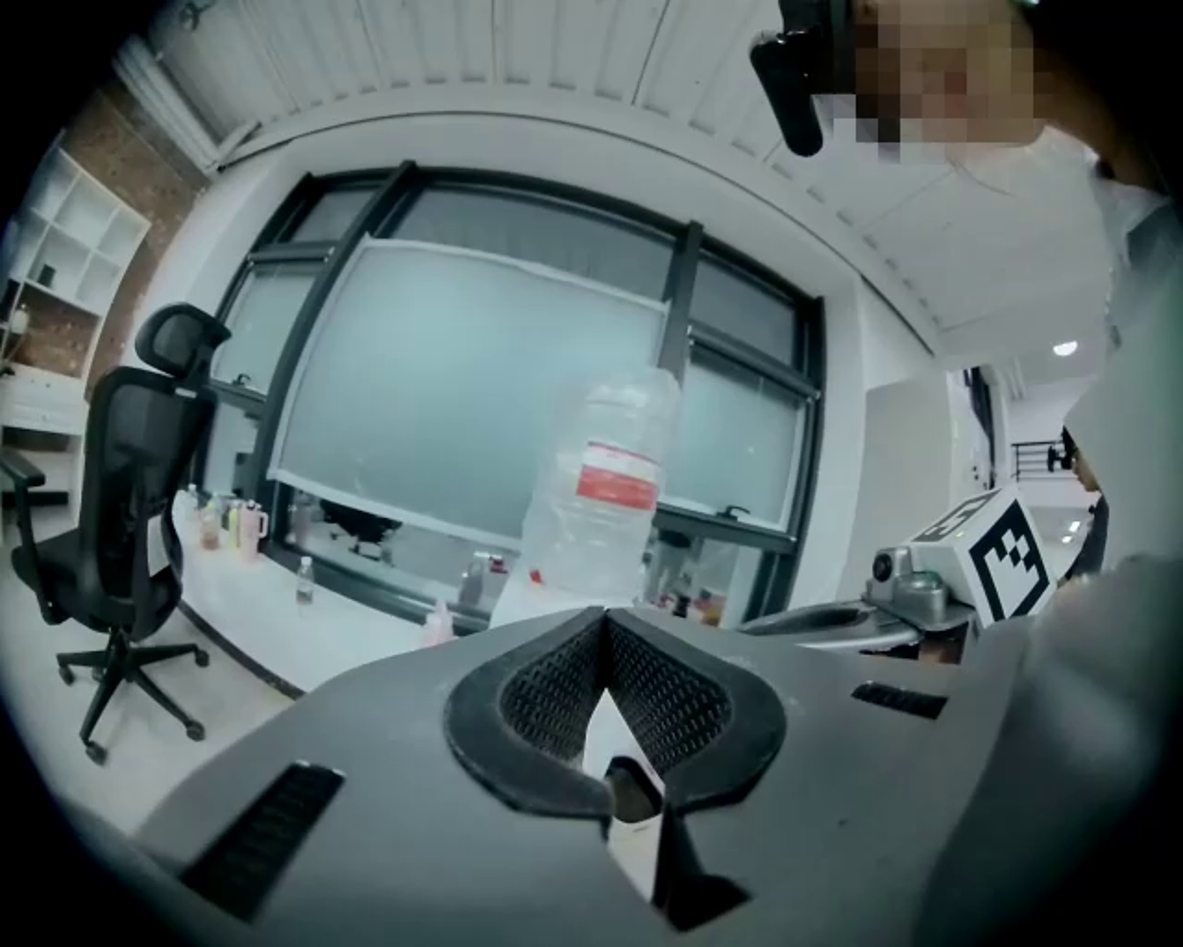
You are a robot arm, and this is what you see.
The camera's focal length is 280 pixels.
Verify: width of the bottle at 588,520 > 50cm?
No
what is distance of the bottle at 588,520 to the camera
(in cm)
About 48.7cm
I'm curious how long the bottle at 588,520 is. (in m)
About 0.418m
